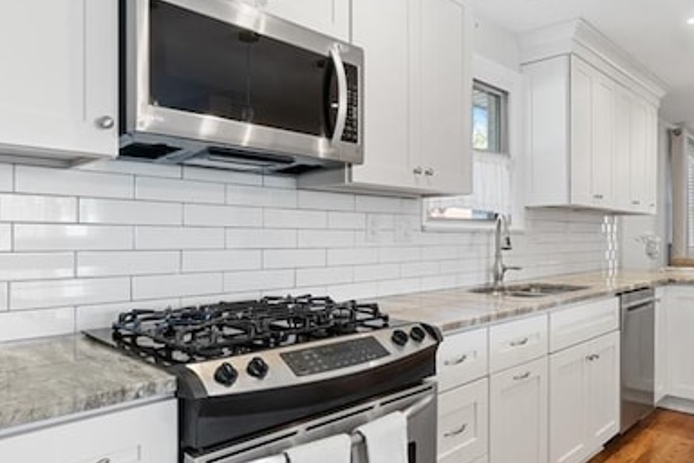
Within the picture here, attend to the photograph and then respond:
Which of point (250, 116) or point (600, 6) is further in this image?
point (600, 6)

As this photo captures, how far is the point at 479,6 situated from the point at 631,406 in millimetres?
2483

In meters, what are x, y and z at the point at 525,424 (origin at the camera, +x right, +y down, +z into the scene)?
(0.74, 0.80, 2.23)

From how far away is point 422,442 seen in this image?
1.61 metres

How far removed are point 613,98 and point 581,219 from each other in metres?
0.93

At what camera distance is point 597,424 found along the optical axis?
2795mm

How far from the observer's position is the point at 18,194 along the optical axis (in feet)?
5.03

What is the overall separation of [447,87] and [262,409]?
63.7 inches

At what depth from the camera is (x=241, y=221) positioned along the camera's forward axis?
1990 mm

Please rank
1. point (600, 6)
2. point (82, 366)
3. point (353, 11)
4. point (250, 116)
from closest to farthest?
point (82, 366) < point (250, 116) < point (353, 11) < point (600, 6)

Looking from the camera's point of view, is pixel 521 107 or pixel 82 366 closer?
pixel 82 366

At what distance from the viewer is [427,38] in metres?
2.25

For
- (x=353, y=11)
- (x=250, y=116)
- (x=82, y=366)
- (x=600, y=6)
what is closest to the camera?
(x=82, y=366)

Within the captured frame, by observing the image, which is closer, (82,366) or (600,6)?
(82,366)

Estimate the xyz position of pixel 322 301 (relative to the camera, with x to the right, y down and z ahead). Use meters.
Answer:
(-0.08, 0.25, 1.99)

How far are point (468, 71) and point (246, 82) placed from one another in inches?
48.4

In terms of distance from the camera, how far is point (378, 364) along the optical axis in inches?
56.3

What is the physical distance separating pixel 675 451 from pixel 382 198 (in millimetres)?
2257

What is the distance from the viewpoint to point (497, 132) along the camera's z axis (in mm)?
3371

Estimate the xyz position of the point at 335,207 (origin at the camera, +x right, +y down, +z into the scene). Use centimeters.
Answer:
(-4, -10, 231)

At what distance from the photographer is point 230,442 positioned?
3.89 ft

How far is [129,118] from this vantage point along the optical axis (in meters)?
1.39

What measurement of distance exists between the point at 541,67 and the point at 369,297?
1956 mm
